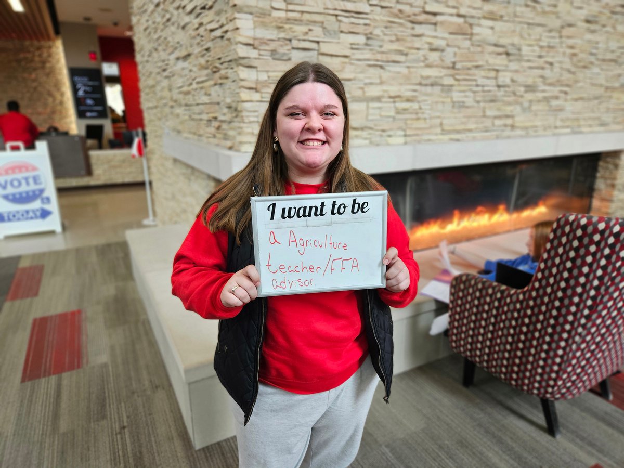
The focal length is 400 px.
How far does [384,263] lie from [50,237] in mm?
4961

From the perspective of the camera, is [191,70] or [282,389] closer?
[282,389]

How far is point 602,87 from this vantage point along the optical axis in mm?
3484

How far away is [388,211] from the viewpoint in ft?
3.43

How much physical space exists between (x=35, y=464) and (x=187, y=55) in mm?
2448

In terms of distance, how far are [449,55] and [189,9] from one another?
5.47ft

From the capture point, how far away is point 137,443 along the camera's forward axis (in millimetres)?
1756

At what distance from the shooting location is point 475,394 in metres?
2.06

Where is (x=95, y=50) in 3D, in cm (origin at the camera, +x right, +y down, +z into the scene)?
(-495, -419, 920)

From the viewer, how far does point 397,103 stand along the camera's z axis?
8.31 feet

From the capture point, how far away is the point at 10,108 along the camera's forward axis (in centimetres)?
601

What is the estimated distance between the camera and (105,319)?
2793 millimetres

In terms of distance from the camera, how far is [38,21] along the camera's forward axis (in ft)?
25.0

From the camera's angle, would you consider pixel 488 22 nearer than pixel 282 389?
No

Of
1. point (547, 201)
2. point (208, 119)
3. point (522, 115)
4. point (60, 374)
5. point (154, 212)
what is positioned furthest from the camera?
point (154, 212)

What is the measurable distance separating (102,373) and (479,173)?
3.03m

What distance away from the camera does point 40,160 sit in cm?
457

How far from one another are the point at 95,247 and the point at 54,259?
43 cm

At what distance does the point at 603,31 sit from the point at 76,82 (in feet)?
32.5

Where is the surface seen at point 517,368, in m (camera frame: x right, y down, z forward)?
(0.88, 0.58, 1.72)

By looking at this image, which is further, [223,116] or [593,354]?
[223,116]

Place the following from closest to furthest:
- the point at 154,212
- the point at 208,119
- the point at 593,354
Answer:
the point at 593,354
the point at 208,119
the point at 154,212

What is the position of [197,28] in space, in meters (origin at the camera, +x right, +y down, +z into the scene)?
(-0.70, -1.25, 2.45)
